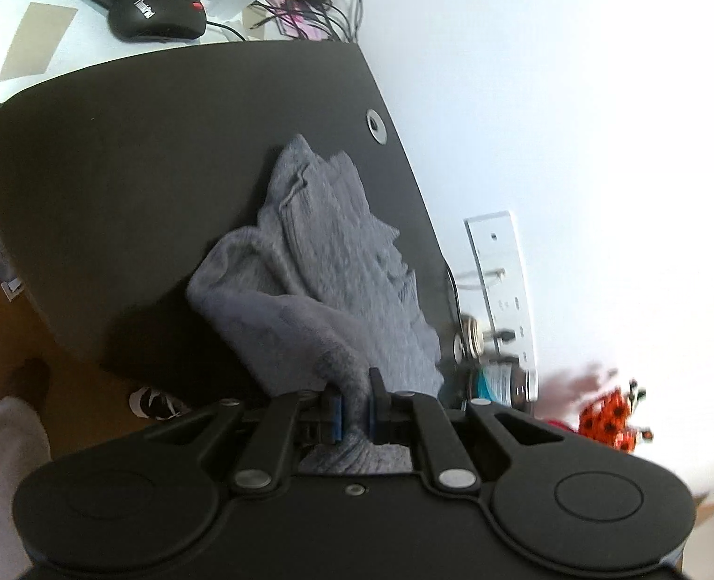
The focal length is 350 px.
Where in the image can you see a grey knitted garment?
(325, 273)

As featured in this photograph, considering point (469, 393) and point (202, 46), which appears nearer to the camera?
point (202, 46)

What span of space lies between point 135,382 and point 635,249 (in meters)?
0.781

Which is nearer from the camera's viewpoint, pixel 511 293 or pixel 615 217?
pixel 615 217

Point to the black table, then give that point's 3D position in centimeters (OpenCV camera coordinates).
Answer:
(142, 177), at (-13.4, -7.1, 18.0)

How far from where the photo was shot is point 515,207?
0.589 metres

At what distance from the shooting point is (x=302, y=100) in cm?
33.9

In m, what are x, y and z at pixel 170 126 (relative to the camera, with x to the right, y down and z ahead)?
(-0.129, -0.115, 0.198)

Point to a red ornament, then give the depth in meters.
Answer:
[607, 420], 0.612 meters

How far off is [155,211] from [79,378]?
0.367ft

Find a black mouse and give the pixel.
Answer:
(157, 15)

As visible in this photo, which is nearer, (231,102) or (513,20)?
(231,102)

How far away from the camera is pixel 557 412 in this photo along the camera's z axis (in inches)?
33.35

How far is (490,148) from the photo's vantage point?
54.2 centimetres

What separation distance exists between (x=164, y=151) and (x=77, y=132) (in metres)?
0.067

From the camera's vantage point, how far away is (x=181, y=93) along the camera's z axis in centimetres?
20.5

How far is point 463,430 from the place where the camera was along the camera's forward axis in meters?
0.087

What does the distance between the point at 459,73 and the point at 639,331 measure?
683 mm

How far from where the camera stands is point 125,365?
0.529ft

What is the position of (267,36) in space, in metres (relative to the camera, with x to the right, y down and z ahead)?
(-0.107, -0.311, 0.332)

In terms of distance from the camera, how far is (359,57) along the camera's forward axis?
48.6cm
